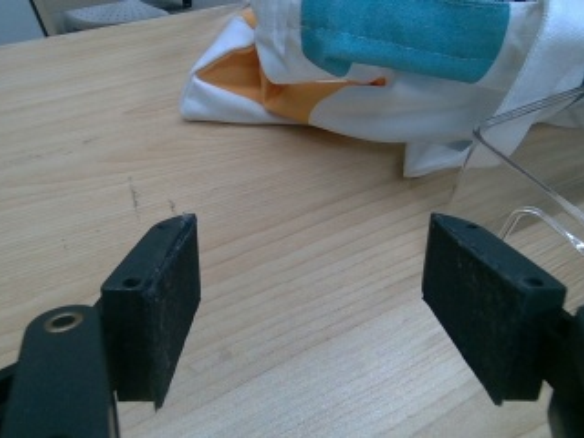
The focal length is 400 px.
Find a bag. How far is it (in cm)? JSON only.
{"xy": [380, 70], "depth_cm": 20.5}
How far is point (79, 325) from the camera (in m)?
0.066
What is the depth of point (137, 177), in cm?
26.1
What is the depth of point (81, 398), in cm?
5.2
